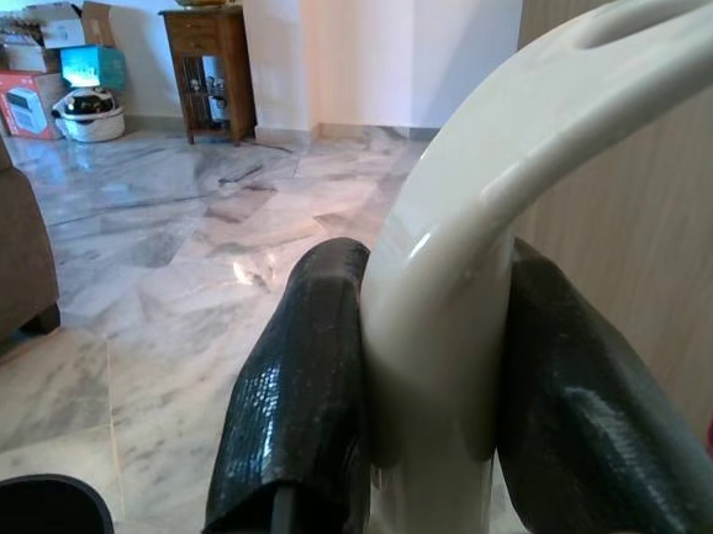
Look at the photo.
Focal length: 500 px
depth of point (680, 193)
(a) 671 millimetres
(b) 1485 millimetres
(c) 451 millimetres
(d) 998 millimetres

a

Say which is more distant from the camera: point (126, 463) or point (402, 527).
(a) point (126, 463)
(b) point (402, 527)

a

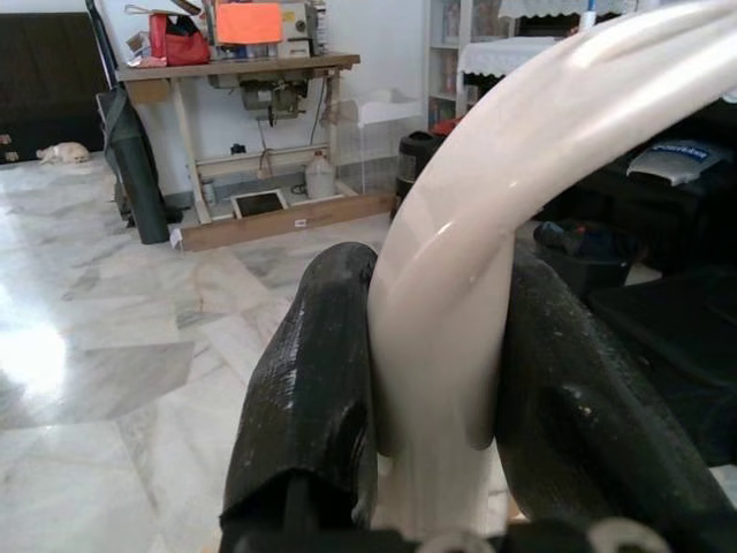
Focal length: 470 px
depth of point (14, 384)
(a) 200 millimetres
(b) 698 millimetres
(c) 374 millimetres
(d) 1304 millimetres

d

Say which is more distant from the camera: point (22, 491) or point (493, 335).
(a) point (493, 335)
(b) point (22, 491)

b

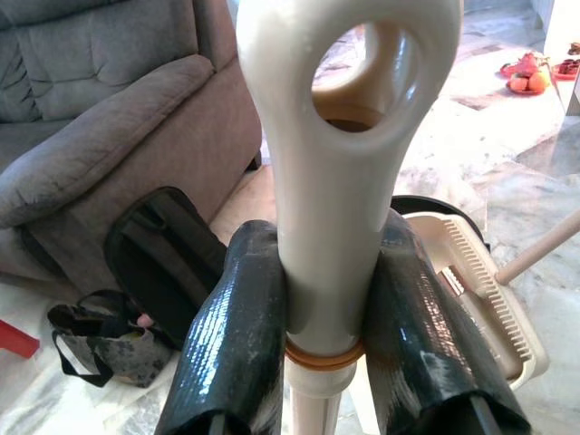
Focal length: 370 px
depth of the cream broom handle at (344, 180)
(a) 67 millimetres
(b) 32 millimetres
(c) 7 millimetres
(d) 15 millimetres

a

Say which is more distant from the camera: point (367, 305) or point (168, 279).
(a) point (367, 305)
(b) point (168, 279)

b

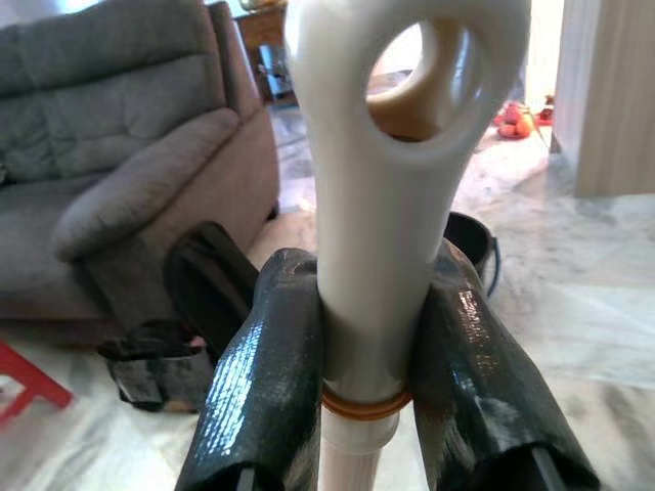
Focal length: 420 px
depth of point (548, 325)
(a) 1052 millimetres
(b) 1524 millimetres

a

Say which is more distant from the camera: point (332, 59) or point (564, 289).
(a) point (564, 289)
(b) point (332, 59)

a

